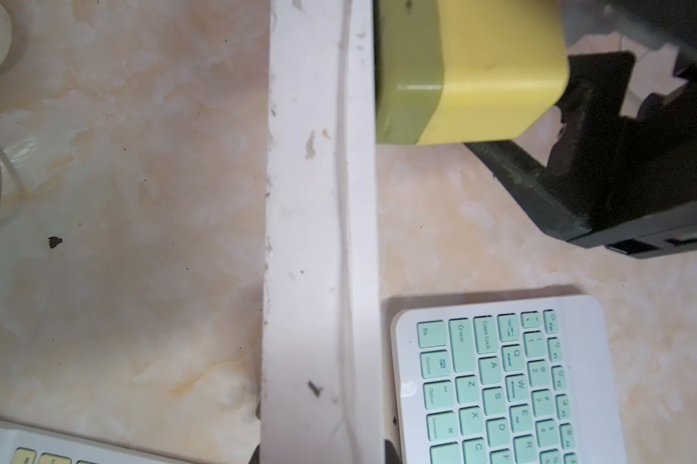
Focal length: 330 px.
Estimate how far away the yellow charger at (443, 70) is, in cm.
7.4
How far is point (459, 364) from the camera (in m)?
0.199
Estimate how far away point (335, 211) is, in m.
0.067
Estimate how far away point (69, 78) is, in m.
0.190
